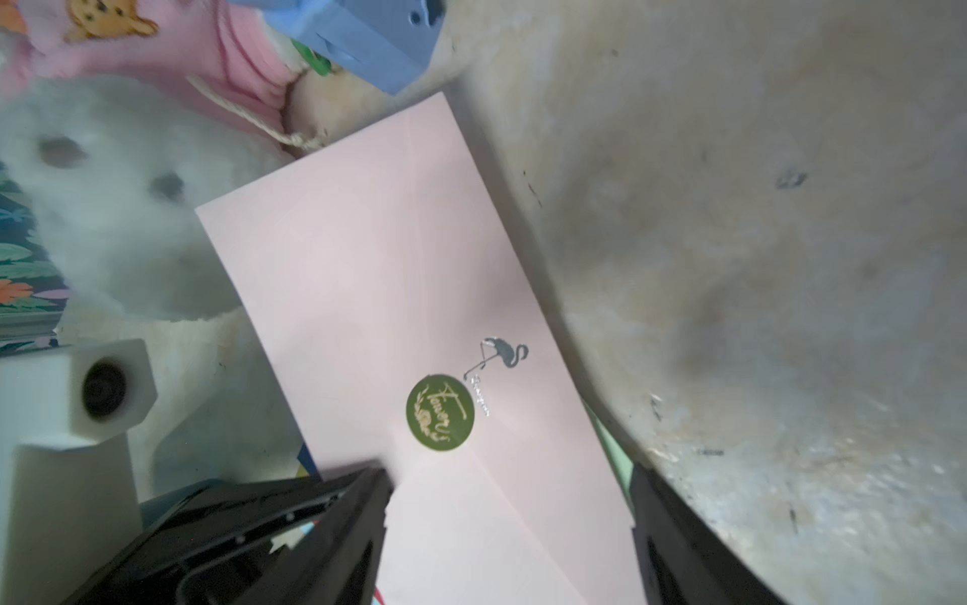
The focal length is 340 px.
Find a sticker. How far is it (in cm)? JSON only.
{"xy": [438, 402], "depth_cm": 13.7}
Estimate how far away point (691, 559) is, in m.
0.07
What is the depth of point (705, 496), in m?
0.12
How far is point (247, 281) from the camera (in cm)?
14.0
